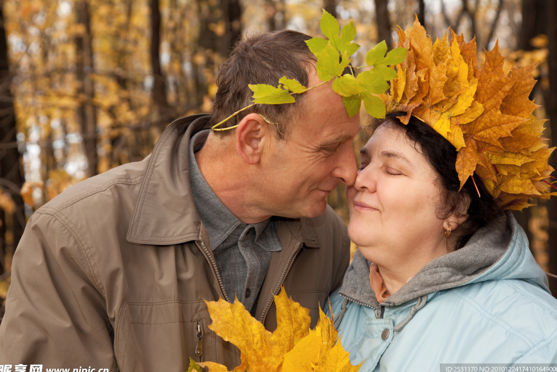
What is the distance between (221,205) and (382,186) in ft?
2.56

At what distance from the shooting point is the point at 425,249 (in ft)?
6.69

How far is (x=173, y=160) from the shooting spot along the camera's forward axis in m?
2.30

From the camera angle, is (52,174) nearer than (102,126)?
Yes

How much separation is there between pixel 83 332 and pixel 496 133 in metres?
1.77

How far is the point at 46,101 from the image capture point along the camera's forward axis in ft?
21.5

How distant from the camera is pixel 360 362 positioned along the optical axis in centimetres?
195

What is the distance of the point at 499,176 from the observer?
203 centimetres

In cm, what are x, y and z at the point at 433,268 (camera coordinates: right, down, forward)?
(61, 32, 189)

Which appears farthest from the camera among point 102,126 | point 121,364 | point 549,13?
point 102,126

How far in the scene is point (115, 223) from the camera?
1964mm

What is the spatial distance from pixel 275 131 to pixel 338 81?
516mm

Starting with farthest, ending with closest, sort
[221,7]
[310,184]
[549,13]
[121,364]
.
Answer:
[221,7], [549,13], [310,184], [121,364]

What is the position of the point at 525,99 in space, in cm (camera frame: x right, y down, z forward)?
(97, -34, 189)

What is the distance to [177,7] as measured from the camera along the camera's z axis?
11.4 m

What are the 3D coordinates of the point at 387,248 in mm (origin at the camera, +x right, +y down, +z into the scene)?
(450, 259, 1998)

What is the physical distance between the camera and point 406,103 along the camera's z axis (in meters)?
2.06

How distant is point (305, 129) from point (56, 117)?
26.5ft

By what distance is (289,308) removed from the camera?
1.64 m

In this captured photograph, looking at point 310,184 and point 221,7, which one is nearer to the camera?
point 310,184

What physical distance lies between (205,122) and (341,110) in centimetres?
83

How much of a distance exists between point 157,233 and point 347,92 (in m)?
0.96

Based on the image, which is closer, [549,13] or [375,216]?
[375,216]
